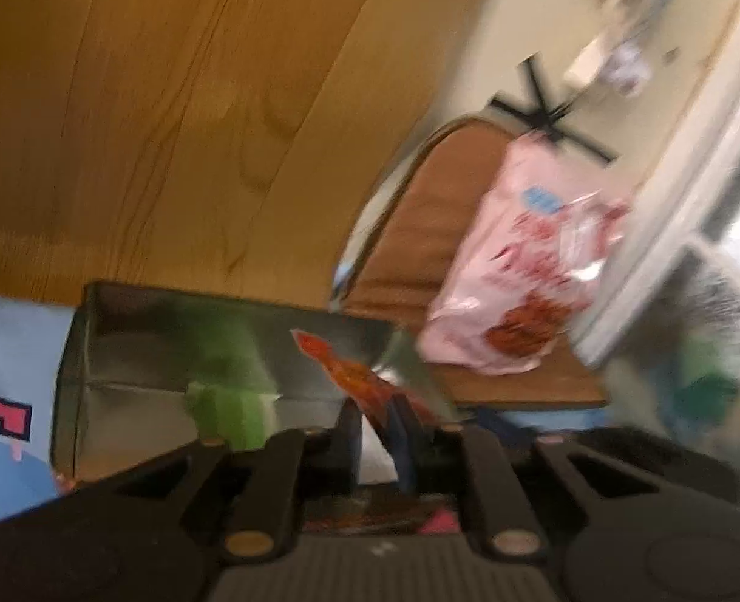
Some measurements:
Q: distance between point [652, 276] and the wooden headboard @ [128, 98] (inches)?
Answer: 26.3
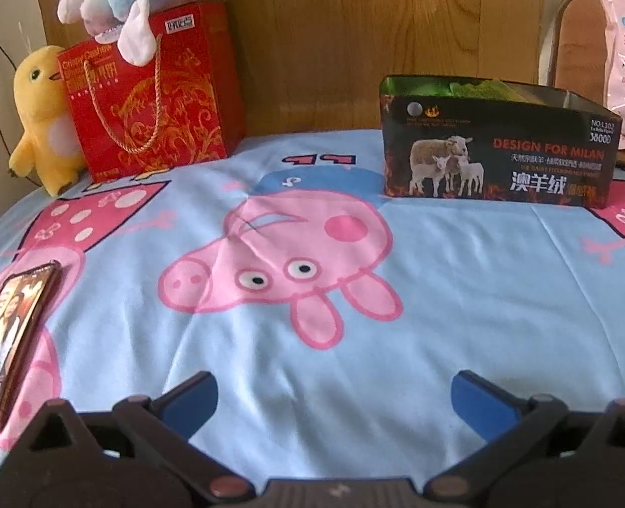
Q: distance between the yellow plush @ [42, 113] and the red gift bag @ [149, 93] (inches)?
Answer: 6.9
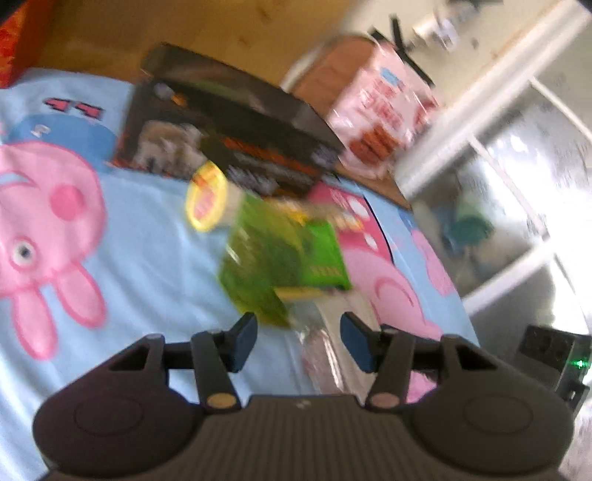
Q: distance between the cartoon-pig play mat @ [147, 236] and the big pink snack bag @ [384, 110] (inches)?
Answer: 16.0
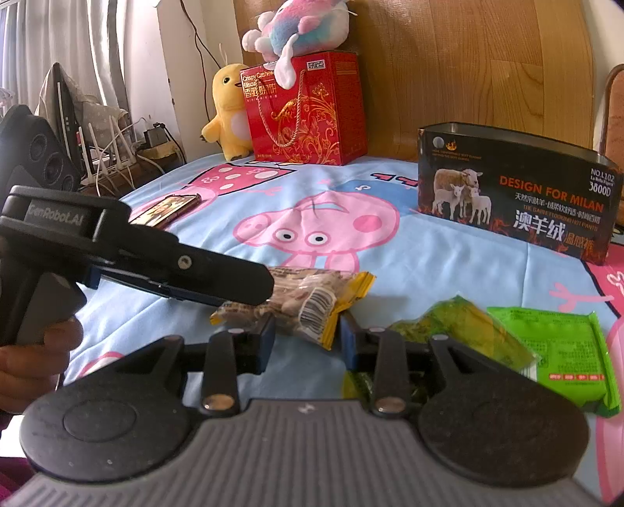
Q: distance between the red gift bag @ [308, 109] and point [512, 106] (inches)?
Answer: 13.1
